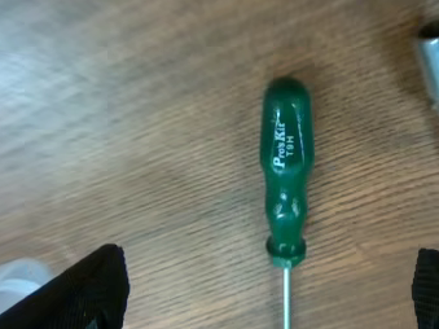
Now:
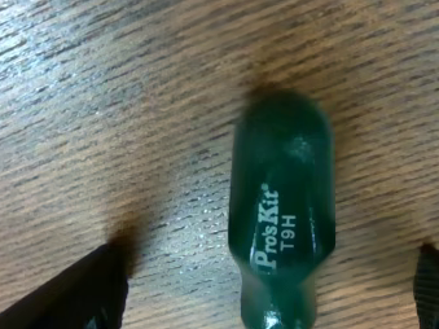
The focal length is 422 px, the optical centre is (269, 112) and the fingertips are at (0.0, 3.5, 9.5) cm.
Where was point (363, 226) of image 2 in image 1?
[334, 160]
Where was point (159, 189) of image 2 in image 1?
[219, 138]
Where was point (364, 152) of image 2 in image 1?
[331, 114]
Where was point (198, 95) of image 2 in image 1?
[242, 83]
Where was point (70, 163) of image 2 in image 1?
[170, 124]
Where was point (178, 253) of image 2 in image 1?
[227, 180]
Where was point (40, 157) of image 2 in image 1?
[153, 121]
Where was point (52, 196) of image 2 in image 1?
[157, 144]
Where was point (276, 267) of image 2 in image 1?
[284, 167]
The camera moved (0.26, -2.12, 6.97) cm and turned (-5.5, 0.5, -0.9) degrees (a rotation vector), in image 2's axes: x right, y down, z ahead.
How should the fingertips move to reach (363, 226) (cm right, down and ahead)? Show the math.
Same point in image 1: (334, 160)
Lens distortion: small
With the camera's turn undone = (334, 160) rotated by (5.5, -0.5, 0.9) degrees = (329, 120)
Disparity in y = 120 − 226 = -106 px
Pixels from centre = 120 − 112 = 8 px
Depth = (focal length × move down − pixels from centre × move ahead) / disparity = (422 × (-2.12) − 8 × 6.97) / (-106) = (-894.64 − 55.76) / (-106) = -950.4 / (-106) = 9.0 cm
Right of the camera = (x − centre x) × depth / focal length = (363 − 269) × 9.0 / 422 = 2.0 cm
Down from the camera = (y − centre y) × depth / focal length = (226 − 112) × 9.0 / 422 = 2.4 cm
Offset = (right, down, depth) − fingertips = (2.0, 2.4, 9.0) − (0.0, 3.5, 9.5) = (2.0, -1.1, -0.5) cm
If I closed now, would that point be between the fingertips? maybe
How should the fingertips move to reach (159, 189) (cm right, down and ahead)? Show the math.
Same point in image 1: (219, 138)
Lens distortion: small
With the camera's turn undone = (219, 138) rotated by (5.5, -0.5, 0.9) degrees = (215, 97)
Disparity in y = 97 − 189 = -92 px
Pixels from centre = 97 − 112 = -15 px
Depth = (focal length × move down − pixels from centre × move ahead) / disparity = (422 × (-2.12) − (-15) × 6.97) / (-92) = (-894.64 − (-104.55)) / (-92) = -790.09 / (-92) = 8.6 cm
Right of the camera = (x − centre x) × depth / focal length = (159 − 269) × 8.6 / 422 = -2.2 cm
Down from the camera = (y − centre y) × depth / focal length = (189 − 112) × 8.6 / 422 = 1.6 cm
Offset = (right, down, depth) − fingertips = (-2.2, 1.6, 8.6) − (0.0, 3.5, 9.5) = (-2.2, -1.9, -0.9) cm
If I closed now, would that point be between the fingertips? no
